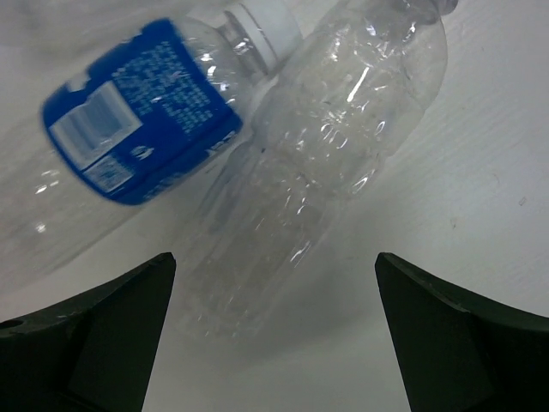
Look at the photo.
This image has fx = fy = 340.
Q: If you stretched a string from the point at x=153, y=34 straight to the point at x=166, y=299, how long would it be (metres)?
A: 0.112
Q: nearer the camera? the point at x=166, y=299 or the point at x=144, y=213
A: point at x=166, y=299
Q: Ranking the point at x=131, y=169 and the point at x=381, y=81 by distance from the camera, which comes out farther?
A: point at x=381, y=81
